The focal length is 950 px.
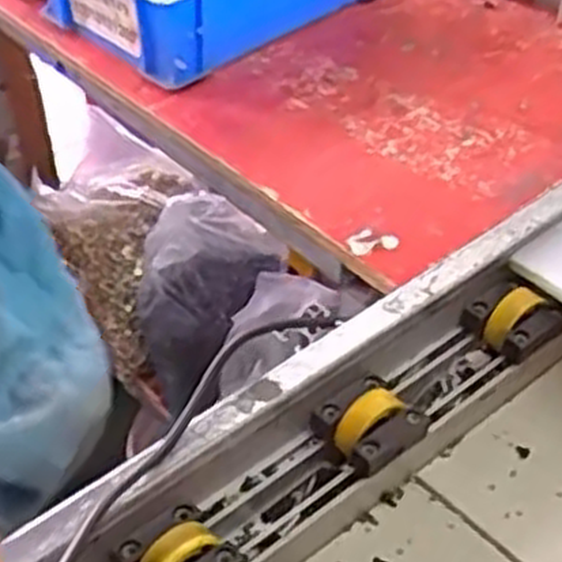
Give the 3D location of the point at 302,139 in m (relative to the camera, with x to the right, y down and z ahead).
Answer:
(0.017, -0.112, 0.761)

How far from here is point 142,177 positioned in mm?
1194

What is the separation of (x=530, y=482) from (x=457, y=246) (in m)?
0.163

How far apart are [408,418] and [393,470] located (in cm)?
3.9

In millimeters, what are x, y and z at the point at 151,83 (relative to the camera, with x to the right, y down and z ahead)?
(-111, -168, 819)

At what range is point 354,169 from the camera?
729 mm

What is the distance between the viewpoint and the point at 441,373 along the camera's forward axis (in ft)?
2.077

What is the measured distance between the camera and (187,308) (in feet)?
3.409

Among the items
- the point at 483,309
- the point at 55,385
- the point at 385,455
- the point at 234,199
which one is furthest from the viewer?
the point at 234,199

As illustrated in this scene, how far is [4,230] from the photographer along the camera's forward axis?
0.967ft

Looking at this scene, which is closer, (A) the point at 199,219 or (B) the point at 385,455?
(B) the point at 385,455

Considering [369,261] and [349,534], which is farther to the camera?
[369,261]

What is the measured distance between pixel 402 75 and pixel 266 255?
12.41 inches

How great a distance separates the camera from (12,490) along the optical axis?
24.5 centimetres

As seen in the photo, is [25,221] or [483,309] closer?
[25,221]

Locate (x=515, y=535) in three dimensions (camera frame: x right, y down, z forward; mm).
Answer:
(141, 153, 565)

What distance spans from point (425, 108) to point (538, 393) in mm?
264

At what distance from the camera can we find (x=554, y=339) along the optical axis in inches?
24.98

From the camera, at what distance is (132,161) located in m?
1.211

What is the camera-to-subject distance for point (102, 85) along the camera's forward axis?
0.843 metres

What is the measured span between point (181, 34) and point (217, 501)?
0.423 meters

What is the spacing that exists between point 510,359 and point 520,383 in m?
0.025

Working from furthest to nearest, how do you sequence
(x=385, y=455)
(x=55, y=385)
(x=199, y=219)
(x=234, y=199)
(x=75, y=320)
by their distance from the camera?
1. (x=199, y=219)
2. (x=234, y=199)
3. (x=385, y=455)
4. (x=75, y=320)
5. (x=55, y=385)
